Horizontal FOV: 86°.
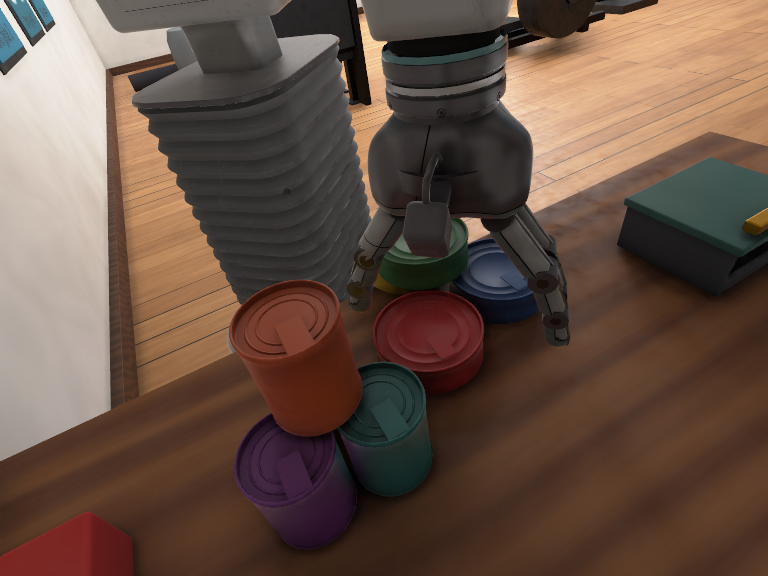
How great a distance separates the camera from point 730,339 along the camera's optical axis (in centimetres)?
32.7

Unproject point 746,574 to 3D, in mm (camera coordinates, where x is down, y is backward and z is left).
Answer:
(152, -219, -192)

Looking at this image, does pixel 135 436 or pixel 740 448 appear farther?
pixel 135 436

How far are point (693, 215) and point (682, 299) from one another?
0.243 feet

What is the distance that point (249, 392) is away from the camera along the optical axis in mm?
353

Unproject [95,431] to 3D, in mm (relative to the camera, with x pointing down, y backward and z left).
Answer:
(120, -345, 241)

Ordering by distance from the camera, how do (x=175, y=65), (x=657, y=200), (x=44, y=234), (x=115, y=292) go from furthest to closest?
(x=175, y=65) → (x=115, y=292) → (x=44, y=234) → (x=657, y=200)

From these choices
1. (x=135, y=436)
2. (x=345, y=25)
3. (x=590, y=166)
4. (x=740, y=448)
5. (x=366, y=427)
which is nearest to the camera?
(x=366, y=427)

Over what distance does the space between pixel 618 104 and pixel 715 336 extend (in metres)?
2.94

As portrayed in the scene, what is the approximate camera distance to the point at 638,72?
3.07 m

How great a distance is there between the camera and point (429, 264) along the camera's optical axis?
356mm

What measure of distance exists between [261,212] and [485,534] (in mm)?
735

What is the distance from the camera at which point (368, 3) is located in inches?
6.61

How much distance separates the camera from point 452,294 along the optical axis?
36.6cm

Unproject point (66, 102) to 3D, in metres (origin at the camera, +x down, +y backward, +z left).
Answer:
(-1.141, -2.535, 1.953)

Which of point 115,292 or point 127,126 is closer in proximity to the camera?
point 115,292

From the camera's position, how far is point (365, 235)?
0.28 metres

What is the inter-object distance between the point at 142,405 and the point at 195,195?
613 mm

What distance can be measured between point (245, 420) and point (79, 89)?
3938 mm

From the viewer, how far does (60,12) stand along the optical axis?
4.03 m

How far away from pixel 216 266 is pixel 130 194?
1.25 m

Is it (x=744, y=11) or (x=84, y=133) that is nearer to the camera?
(x=84, y=133)

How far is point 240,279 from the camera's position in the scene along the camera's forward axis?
1012 mm
